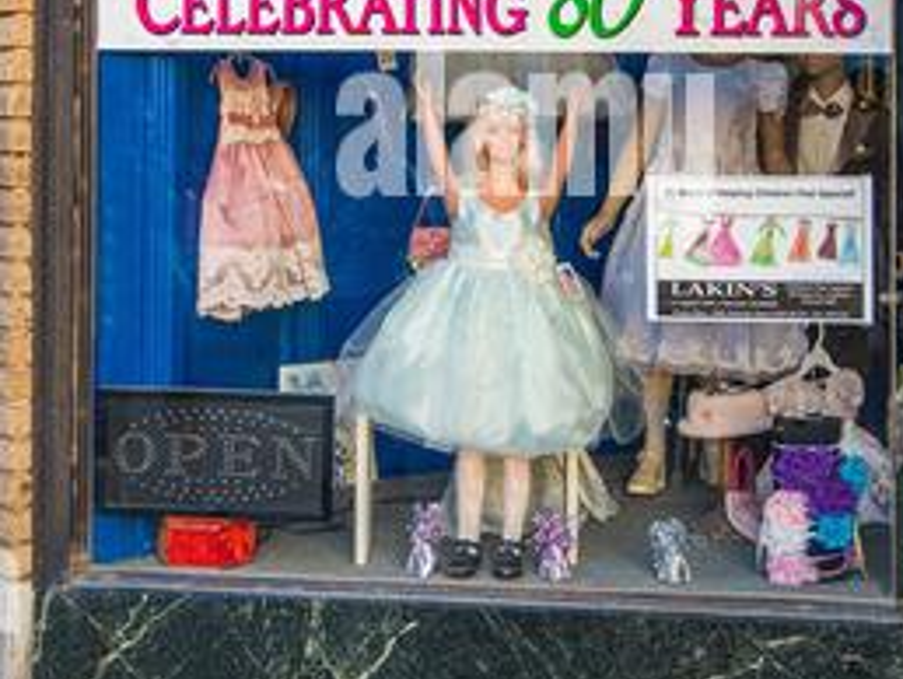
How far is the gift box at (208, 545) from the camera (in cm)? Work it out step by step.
Edge pixels: (157, 541), (259, 543)
Physical size ≈ 26.3 cm
Size in the image = √((259 − 157)² + (543 − 541)²) = 102 px
Focal length ≈ 2310 px
Depth = focal length × physical size ÷ size in the image = 2310 × 26.3 ÷ 102 = 595.6 cm
